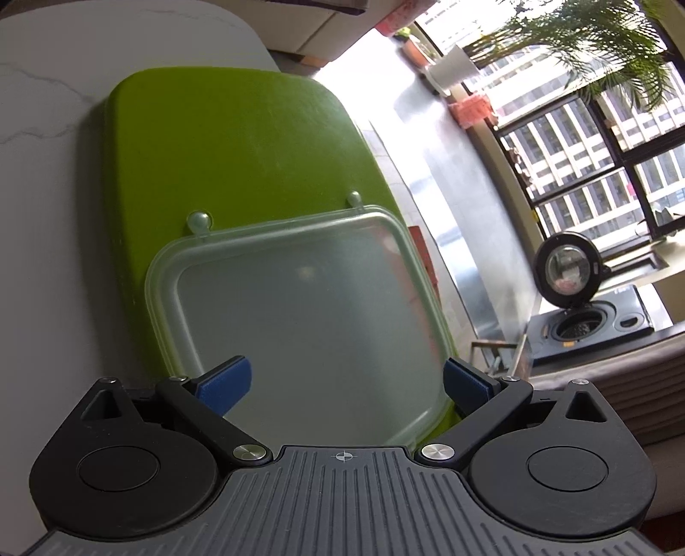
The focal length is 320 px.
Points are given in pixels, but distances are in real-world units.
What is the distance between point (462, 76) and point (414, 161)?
1.313 meters

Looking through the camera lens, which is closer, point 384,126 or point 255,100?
point 255,100

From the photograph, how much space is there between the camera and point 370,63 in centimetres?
150.6

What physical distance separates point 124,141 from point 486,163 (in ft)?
8.899

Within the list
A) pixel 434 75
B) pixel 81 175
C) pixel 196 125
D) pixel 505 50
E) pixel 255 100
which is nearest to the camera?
pixel 81 175

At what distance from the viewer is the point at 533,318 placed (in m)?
1.667

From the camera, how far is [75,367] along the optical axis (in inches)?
5.11

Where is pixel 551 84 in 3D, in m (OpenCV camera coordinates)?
(1.613, -1.530, 1.725)

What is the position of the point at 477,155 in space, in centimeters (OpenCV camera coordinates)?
(110.6, -104.3, 232.9)

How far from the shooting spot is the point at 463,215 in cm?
163.2

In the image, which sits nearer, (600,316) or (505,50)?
(600,316)

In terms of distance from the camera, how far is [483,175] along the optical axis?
2.241 meters

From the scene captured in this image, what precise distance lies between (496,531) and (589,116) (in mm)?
2839

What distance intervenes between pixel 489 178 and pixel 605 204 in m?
1.061

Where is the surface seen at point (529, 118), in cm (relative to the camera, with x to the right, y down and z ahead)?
(150.5, -131.6, 201.6)

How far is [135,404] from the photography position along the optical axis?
0.078 metres

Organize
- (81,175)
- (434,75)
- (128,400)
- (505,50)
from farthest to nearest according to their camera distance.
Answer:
1. (434,75)
2. (505,50)
3. (81,175)
4. (128,400)

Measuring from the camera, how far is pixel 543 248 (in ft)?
5.533

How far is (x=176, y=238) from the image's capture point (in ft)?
0.568

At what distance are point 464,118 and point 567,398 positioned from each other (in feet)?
8.934

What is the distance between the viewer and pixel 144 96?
6.74 inches

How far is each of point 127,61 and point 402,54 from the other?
248.6cm

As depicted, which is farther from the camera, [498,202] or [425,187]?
[498,202]
